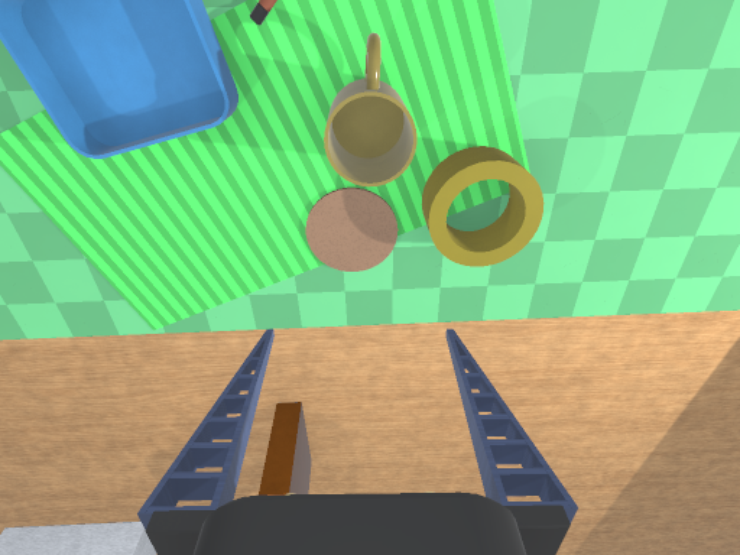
**Question:** Give me the depth of the coaster located at [351, 229]. Measure in cm.
**Answer:** around 44.3 centimetres

**Question:** Is the spot at [419, 469] at a shallower depth than the tray located at [120, 70]? Answer yes or no.
**Answer:** no

**Question:** How far is the mug located at [370, 127] from where the picture was taken, in cm?
**Answer:** around 38.7 centimetres

